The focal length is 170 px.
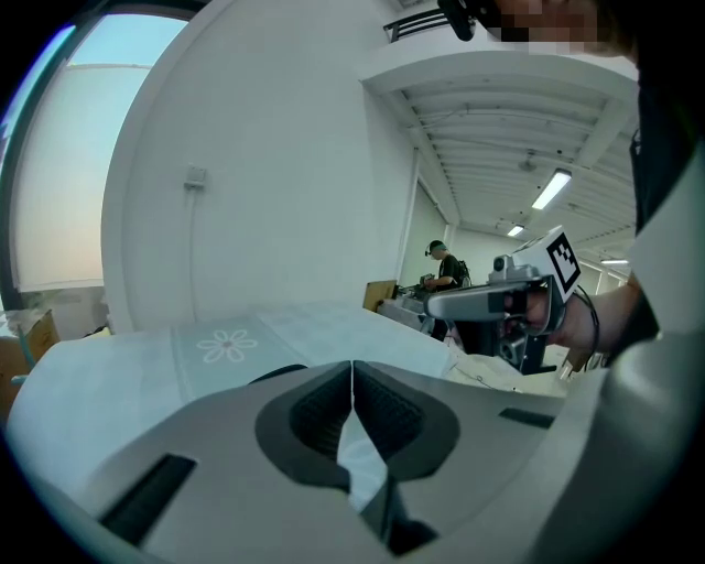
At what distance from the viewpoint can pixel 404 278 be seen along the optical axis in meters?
2.62

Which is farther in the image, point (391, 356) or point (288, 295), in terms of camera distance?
point (288, 295)

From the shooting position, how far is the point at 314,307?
2.302 ft

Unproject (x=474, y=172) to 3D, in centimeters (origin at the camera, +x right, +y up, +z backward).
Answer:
(186.7, 167.6, -194.4)

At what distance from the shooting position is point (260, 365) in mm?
326

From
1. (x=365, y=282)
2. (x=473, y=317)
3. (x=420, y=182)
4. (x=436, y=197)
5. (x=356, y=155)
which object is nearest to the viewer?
(x=473, y=317)

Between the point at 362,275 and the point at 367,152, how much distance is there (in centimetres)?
101.8

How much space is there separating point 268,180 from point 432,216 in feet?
10.72

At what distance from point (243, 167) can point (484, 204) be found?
4.16 metres

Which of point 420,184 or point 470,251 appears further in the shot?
point 470,251

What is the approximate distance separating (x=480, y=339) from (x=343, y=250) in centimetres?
107.7

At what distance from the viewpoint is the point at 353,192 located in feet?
3.62

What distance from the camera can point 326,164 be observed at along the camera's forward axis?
876mm

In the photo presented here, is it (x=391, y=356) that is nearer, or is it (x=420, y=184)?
(x=391, y=356)

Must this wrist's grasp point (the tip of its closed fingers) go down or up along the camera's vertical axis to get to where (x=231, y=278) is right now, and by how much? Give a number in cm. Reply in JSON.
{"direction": "up", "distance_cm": 6.7}

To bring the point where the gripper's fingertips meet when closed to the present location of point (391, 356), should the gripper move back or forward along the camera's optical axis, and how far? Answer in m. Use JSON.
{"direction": "forward", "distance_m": 0.336}

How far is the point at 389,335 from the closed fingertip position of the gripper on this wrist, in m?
0.49

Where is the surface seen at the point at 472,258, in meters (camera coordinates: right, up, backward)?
(3.577, 0.687, -4.341)

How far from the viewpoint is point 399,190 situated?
5.209 feet

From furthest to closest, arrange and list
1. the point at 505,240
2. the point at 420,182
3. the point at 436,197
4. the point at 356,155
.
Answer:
the point at 505,240, the point at 436,197, the point at 420,182, the point at 356,155

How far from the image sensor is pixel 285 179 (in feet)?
2.39

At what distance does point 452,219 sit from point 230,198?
5.12m

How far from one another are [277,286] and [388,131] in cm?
164.1

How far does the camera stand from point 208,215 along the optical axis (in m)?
0.52

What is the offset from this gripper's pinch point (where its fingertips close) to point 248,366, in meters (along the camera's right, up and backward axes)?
(-0.240, -0.136, -0.201)

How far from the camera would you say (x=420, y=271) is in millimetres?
3171

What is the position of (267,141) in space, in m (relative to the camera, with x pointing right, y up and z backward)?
(-0.401, 0.656, -0.591)
